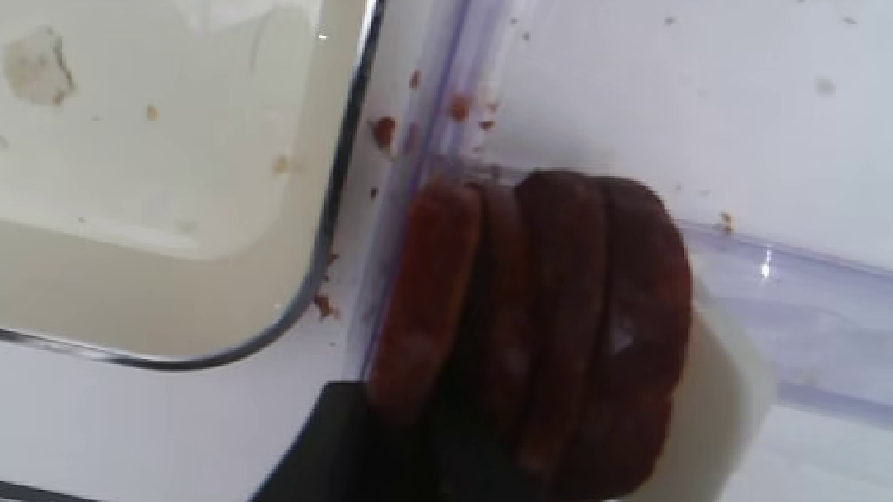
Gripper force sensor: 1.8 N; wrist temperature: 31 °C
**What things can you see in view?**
Reddish-brown slices, a dark-rimmed dish, clear plastic dividers or container edges, scattered crumbs, black gripper parts and a pale object

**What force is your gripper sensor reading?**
My gripper force sensor reads 1.8 N.

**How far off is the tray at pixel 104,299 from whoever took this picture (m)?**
About 0.16 m from the camera.

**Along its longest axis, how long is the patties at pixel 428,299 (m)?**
close to 0.03 m

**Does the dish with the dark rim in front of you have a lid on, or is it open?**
It is open, with no lid on it.

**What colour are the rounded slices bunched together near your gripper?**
They are dark reddish-brown.

